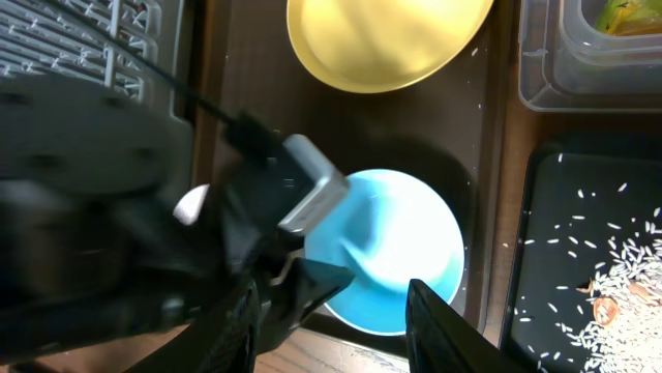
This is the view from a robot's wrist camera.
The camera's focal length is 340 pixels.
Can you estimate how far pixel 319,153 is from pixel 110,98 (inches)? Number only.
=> 3.7
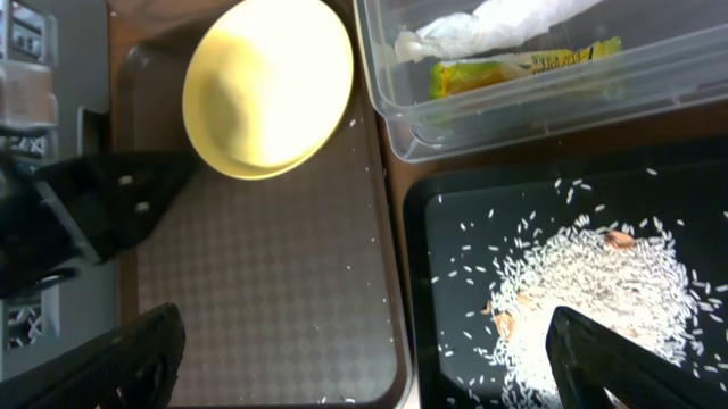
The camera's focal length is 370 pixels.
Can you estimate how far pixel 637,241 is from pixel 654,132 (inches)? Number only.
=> 3.1
